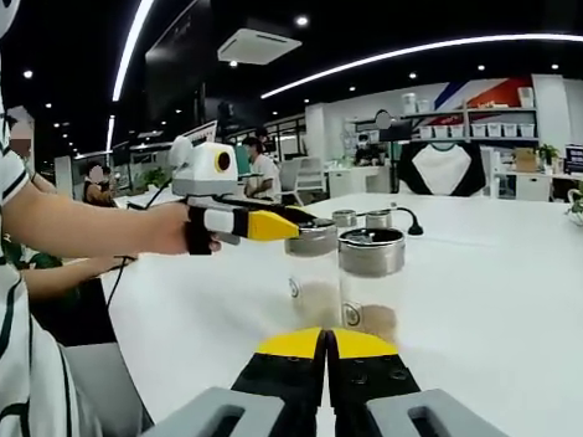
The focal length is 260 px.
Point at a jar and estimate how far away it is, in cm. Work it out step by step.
Location: (371, 253)
Endpoints: (341, 285), (401, 285)
Size in pixels = 401 - 341 = 60 px
True size ≈ 4.7 cm
Distance = focal length · true size / size in pixels = 260 · 4.7 / 60 = 20.4 cm
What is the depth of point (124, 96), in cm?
341.5
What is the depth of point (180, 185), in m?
0.271
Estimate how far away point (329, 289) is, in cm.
24.8
